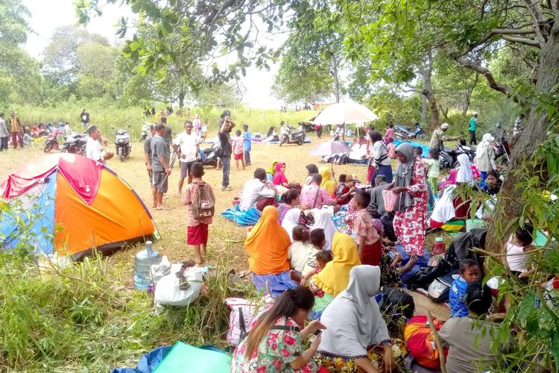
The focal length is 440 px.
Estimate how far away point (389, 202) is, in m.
5.160
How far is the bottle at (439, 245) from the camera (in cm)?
529.3
